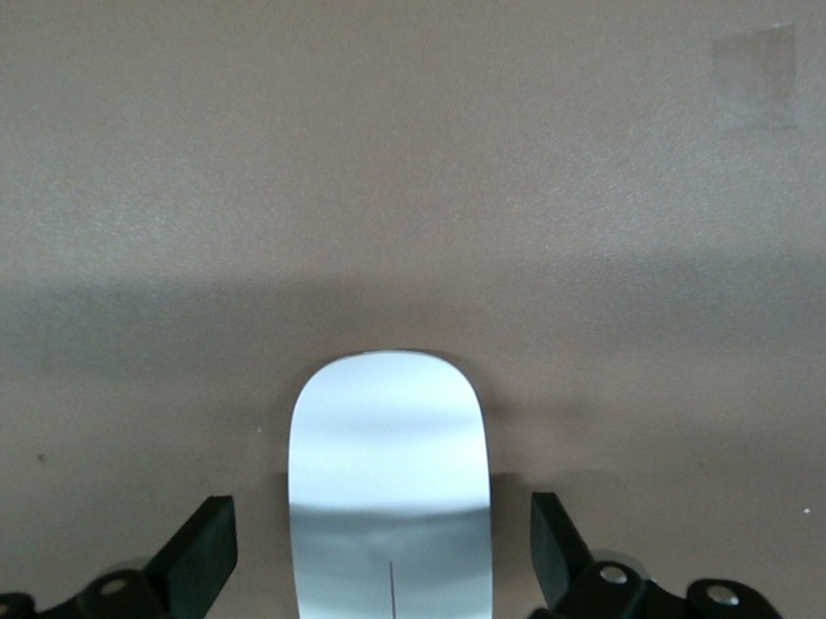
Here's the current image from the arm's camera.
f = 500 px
(1) Compute the depth of the mouse at (387, 477) in camera coordinates. Answer in centimeters. Digits only.
Solution: 15.2
(2) Lining up with the mouse at (387, 477) — what's the left/right and up/down move for the gripper, in centimeters?
Solution: right 0.1 and up 1.4
